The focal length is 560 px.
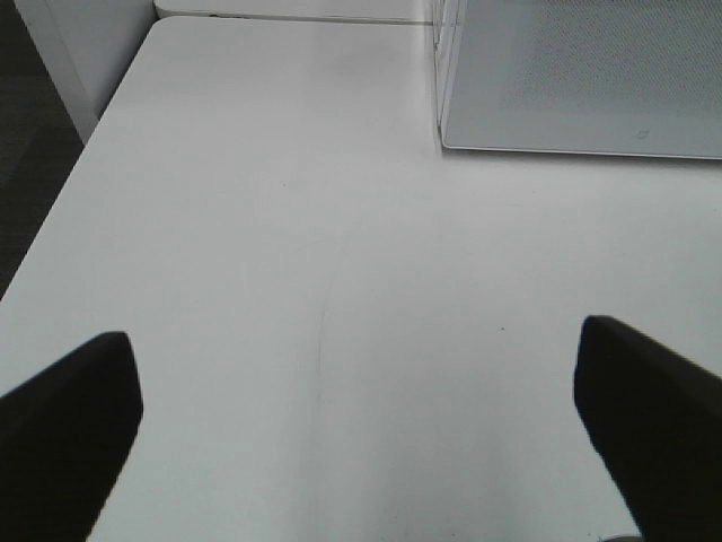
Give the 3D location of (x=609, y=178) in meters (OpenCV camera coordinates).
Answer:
(0.229, -0.061, 0.511)

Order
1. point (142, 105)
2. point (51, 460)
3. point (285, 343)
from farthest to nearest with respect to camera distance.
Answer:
1. point (142, 105)
2. point (285, 343)
3. point (51, 460)

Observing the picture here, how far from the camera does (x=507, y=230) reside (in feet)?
1.549

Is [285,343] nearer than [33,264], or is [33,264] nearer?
[285,343]

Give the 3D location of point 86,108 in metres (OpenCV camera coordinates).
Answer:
(-0.266, -0.134, 0.548)

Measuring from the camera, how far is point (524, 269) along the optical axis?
1.468 feet

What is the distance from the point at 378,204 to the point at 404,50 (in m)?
0.249

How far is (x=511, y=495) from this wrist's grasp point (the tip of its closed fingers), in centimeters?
26.7

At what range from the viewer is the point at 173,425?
36.7 cm

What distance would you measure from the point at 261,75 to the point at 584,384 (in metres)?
0.565

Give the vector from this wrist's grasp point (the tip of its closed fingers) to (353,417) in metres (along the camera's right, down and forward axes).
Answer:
(-0.003, 0.082, 0.250)

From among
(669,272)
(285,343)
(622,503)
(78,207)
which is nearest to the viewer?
(622,503)

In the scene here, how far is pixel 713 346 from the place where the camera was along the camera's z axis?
0.403 meters

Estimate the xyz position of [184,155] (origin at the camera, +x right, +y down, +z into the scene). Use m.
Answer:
(-0.166, -0.087, 0.533)

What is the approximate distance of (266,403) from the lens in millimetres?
376

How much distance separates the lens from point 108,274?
44.2 centimetres

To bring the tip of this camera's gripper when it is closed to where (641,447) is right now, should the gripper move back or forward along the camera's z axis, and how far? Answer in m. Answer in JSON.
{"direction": "back", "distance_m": 0.021}

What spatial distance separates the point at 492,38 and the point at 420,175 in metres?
0.138

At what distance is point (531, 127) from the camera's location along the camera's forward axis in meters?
0.493

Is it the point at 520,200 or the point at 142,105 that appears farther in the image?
the point at 142,105

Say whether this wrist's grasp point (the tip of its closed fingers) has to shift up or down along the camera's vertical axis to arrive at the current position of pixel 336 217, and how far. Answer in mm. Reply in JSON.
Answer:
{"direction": "up", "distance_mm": 57}

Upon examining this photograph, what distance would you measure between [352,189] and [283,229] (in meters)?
0.076

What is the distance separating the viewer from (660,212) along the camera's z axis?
48.4cm

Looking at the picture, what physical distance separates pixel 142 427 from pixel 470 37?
0.363m

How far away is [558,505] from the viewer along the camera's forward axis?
338mm

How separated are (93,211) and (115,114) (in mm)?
136

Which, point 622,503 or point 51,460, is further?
point 622,503
